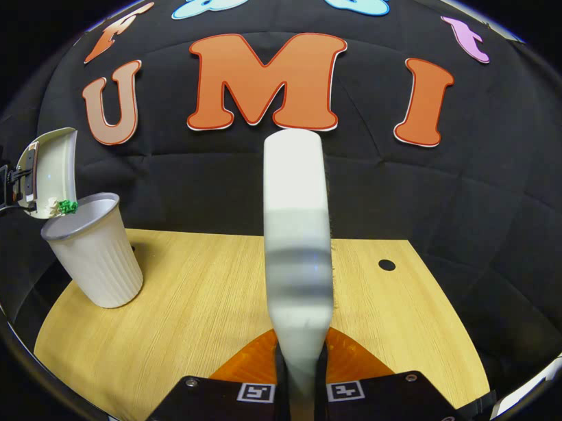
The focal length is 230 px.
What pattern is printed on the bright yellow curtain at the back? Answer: The backdrop is black and plain.
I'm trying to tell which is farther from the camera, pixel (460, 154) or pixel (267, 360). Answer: Pixel (460, 154).
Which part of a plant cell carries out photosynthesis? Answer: Photosynthesis takes place in the chloroplasts.
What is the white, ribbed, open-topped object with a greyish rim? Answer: It is a small bin.
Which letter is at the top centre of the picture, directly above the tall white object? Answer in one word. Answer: M
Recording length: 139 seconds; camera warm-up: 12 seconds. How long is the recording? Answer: The recording is 139 seconds long.
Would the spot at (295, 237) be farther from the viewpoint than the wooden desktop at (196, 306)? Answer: No.
